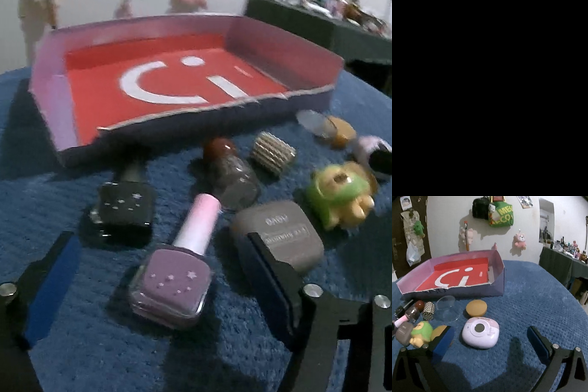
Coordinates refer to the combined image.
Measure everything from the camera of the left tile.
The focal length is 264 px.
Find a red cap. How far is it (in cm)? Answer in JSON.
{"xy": [220, 148], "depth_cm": 17.7}
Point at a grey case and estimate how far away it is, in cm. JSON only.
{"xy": [280, 236], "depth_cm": 12.7}
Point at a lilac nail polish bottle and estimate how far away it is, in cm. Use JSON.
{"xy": [173, 281], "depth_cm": 11.1}
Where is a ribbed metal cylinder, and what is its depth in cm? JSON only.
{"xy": [273, 153], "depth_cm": 17.8}
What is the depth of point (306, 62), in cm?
28.5
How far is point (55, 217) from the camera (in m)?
0.160
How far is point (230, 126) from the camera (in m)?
0.222
